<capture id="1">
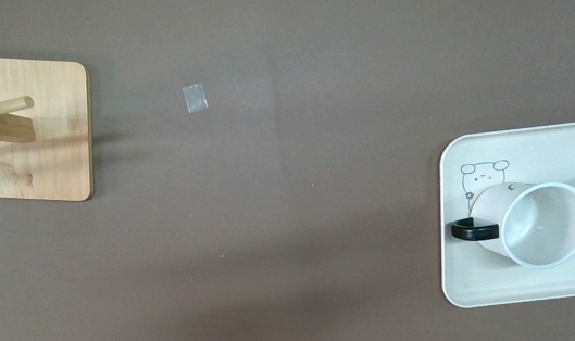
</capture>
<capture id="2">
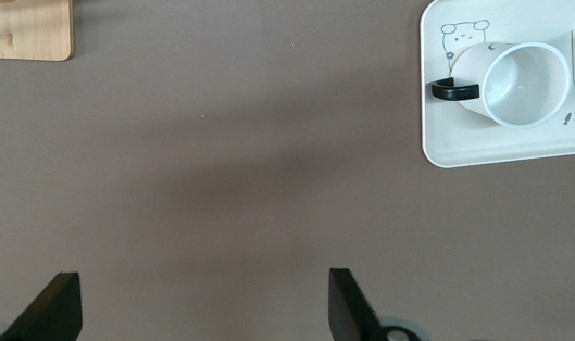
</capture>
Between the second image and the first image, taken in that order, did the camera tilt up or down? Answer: up
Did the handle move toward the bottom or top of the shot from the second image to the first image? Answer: bottom
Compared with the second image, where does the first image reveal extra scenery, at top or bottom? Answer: top
